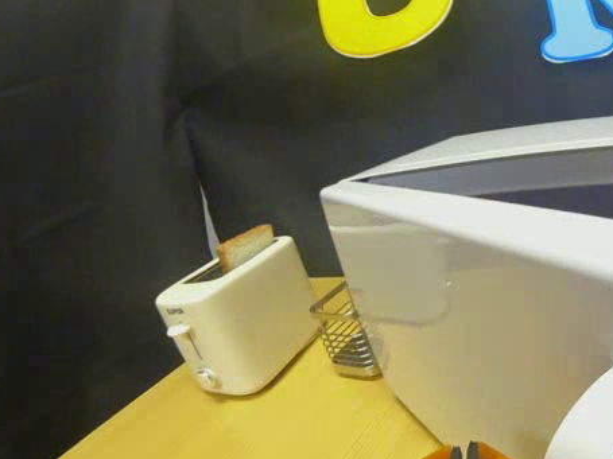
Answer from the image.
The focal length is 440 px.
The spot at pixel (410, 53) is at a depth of 25.6 inches.
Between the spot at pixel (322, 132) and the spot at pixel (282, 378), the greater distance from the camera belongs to the spot at pixel (322, 132).
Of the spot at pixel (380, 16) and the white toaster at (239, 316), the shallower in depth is the white toaster at (239, 316).
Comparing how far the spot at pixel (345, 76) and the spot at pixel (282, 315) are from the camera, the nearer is the spot at pixel (282, 315).
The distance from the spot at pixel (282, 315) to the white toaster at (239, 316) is 3.1 inches.
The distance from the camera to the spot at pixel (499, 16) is 21.1 inches.
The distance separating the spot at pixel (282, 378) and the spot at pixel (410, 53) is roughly 22.9 inches.
